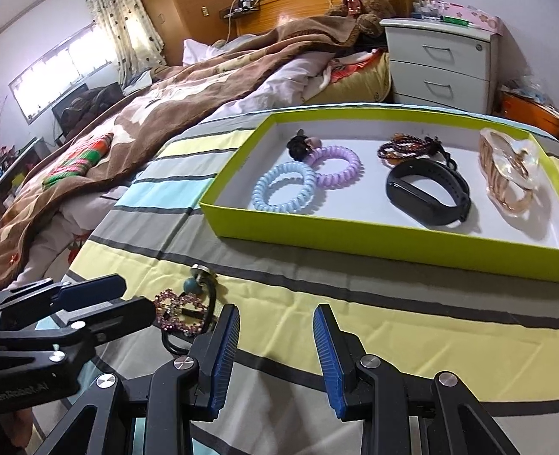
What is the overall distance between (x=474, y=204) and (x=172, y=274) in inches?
9.20

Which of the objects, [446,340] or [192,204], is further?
[192,204]

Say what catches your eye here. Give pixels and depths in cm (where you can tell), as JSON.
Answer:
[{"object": "blue coil tie", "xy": [285, 186]}, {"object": "purple coil tie", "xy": [336, 166]}, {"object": "beaded bracelet", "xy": [405, 146]}, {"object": "black band", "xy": [427, 191]}, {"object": "brown blanket", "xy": [173, 99]}, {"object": "white nightstand", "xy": [443, 65], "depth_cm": 63.4}]

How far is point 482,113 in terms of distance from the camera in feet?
2.087

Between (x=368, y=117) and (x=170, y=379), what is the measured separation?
255 mm

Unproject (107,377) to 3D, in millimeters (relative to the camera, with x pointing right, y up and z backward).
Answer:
(-55, -47, -61)

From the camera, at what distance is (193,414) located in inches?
2.41

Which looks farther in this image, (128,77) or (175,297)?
(128,77)

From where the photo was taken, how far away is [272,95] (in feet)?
1.952

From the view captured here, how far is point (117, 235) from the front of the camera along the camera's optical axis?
0.246 metres

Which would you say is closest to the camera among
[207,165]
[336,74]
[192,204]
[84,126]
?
[192,204]

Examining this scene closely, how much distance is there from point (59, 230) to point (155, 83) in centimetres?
142.0

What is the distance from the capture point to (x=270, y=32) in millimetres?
1027

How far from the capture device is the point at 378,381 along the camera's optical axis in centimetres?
6.5

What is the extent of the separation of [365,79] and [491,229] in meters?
0.858

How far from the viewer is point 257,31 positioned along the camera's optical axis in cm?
161.2

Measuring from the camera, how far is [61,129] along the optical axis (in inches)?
66.28

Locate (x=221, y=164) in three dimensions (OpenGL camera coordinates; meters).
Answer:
(-0.064, 0.070, -0.280)
